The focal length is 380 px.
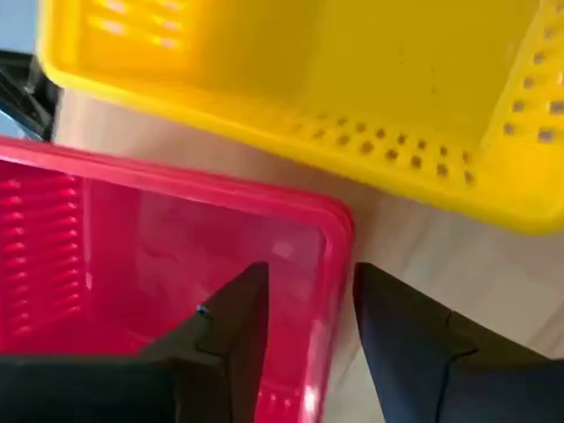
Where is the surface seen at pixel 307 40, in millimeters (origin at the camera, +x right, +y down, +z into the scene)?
(12, -79, 175)

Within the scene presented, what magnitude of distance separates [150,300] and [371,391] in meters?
0.14

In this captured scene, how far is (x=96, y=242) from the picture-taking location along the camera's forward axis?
0.734ft

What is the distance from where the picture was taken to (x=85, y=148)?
255 mm

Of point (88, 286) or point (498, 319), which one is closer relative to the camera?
point (498, 319)

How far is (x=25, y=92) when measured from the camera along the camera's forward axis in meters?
0.24

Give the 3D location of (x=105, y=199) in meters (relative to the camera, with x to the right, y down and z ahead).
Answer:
(-0.100, -0.007, 0.216)

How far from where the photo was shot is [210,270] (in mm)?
211

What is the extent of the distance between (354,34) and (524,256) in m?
0.13

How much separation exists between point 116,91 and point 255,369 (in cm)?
8.7

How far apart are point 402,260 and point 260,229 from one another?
0.254ft

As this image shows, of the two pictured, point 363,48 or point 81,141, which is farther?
point 81,141

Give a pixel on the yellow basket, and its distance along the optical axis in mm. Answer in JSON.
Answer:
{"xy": [315, 71], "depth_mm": 177}

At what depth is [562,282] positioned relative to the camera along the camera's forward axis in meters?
0.18

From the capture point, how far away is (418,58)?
0.532 ft

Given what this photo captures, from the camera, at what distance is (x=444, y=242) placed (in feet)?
0.63

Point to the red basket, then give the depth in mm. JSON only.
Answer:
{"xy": [81, 259], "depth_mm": 223}

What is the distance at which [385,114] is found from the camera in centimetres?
17.1

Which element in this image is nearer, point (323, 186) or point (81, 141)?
point (323, 186)
